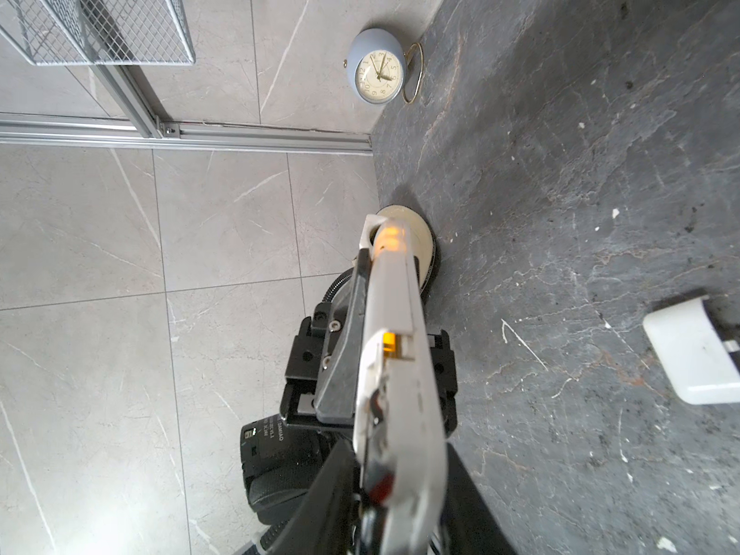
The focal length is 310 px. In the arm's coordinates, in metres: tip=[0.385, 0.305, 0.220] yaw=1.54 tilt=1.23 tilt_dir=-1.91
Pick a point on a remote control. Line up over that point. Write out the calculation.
Remote control: at (391, 366)
Going straight down, the gripper lands at: (739, 356)
Error right in the image ≈ 0.018 m (measured in the arm's xy plane; from this camera angle, the point appears left of the landing spot)
Error up in the image ≈ 0.036 m (measured in the arm's xy plane; from this camera angle, the point appears below the landing spot)
Image right, in the arm's axes = (cos(yaw), sin(yaw)) = (cos(1.54), sin(1.54)) = (0.031, 1.000)
Image up, in the arm's axes = (-sin(yaw), cos(yaw)) = (-1.000, 0.031)
Move = error right × image right + error up × image up = 0.018 × (0.031, 1.000) + 0.036 × (-1.000, 0.031) = (-0.035, 0.019) m
Goal = tip + move = (0.385, 0.305) + (-0.035, 0.019) = (0.350, 0.324) m
Distance to move = √((-0.035)² + 0.019²) = 0.040 m
Lined up before moving (within 0.02 m)? 0.040 ≥ 0.02, so no
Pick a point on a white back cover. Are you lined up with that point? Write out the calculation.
White back cover: at (699, 353)
Going straight down, the gripper lands at: (739, 356)
Error right in the image ≈ -0.014 m
Error up in the image ≈ -0.004 m
Image right, in the arm's axes = (cos(yaw), sin(yaw)) = (cos(1.54), sin(1.54)) = (0.031, 1.000)
Image up, in the arm's axes = (-sin(yaw), cos(yaw)) = (-1.000, 0.031)
Move = error right × image right + error up × image up = -0.014 × (0.031, 1.000) + (-0.004) × (-1.000, 0.031) = (0.004, -0.014) m
Goal = tip + move = (0.385, 0.305) + (0.004, -0.014) = (0.389, 0.291) m
Distance to move = √(0.004² + (-0.014)²) = 0.015 m
Lined up (within 0.02 m)? 0.015 < 0.02, so yes
